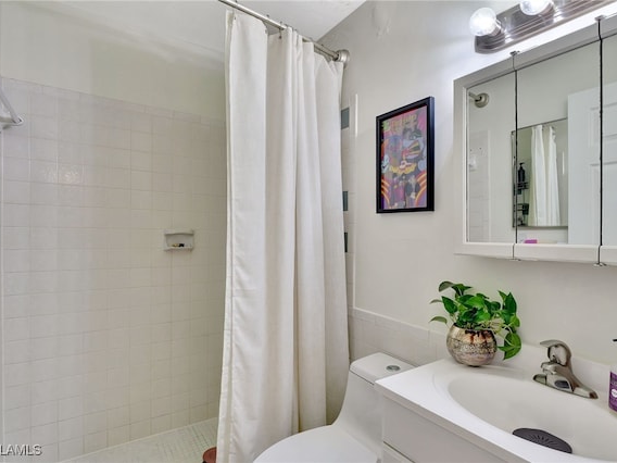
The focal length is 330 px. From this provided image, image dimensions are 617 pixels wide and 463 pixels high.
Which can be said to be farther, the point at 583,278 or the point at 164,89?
the point at 164,89

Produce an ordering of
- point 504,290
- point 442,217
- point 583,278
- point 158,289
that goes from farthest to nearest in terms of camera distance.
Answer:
1. point 158,289
2. point 442,217
3. point 504,290
4. point 583,278

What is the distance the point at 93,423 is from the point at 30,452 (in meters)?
0.27

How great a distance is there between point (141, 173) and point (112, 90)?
49 cm

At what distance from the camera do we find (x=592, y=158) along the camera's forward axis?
2.82 ft

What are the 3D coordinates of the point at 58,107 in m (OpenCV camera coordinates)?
(-1.34, -0.67, 1.78)

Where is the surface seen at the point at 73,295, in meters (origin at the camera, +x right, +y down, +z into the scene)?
(-1.29, 0.35, 1.81)

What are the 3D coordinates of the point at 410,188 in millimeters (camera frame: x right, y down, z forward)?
(452, -190, 1442)

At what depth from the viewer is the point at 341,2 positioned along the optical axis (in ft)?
5.57

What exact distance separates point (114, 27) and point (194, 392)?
2291mm

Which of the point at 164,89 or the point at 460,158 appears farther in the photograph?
the point at 164,89

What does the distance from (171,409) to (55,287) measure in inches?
39.7

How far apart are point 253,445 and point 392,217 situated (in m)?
1.19

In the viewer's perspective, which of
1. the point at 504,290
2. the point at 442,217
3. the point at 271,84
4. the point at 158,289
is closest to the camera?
the point at 504,290

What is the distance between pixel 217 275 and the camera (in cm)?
226

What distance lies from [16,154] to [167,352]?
1354mm

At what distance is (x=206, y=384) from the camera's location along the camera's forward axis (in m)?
2.22

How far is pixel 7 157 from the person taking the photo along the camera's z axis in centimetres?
165

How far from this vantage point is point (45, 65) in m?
1.74

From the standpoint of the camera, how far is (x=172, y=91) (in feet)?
6.90

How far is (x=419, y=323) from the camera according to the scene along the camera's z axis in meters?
1.40

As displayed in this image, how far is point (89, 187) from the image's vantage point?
1.86 metres

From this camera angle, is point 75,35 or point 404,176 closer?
point 404,176
